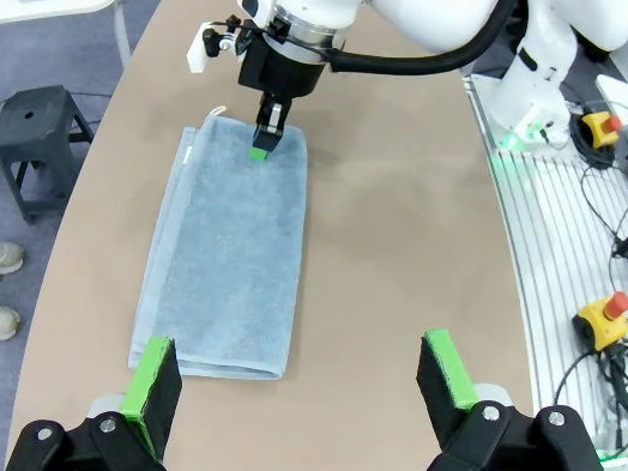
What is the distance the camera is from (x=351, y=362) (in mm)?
458

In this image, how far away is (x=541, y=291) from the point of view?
695 millimetres

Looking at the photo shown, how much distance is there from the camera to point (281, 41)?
41.1 cm

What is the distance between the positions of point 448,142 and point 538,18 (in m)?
0.35

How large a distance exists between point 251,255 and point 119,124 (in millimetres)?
303

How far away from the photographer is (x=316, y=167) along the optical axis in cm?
59.0

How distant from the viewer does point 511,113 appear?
844 mm

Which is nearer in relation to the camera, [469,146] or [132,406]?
[132,406]

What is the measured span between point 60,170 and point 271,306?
3.809 ft

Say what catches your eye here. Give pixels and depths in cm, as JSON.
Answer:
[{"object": "grey stool", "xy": [37, 124], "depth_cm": 117.5}]

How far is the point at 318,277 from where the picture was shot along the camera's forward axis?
1.662ft

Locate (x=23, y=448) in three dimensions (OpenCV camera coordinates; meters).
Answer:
(-0.067, 0.050, 0.076)

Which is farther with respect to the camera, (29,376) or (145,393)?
(29,376)

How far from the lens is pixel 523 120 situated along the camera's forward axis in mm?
832

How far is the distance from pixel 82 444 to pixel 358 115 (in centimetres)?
62.5

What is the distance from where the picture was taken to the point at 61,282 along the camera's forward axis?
461 mm

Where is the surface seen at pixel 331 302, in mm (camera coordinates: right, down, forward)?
(20, 76, 492)

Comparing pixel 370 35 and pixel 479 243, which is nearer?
pixel 479 243
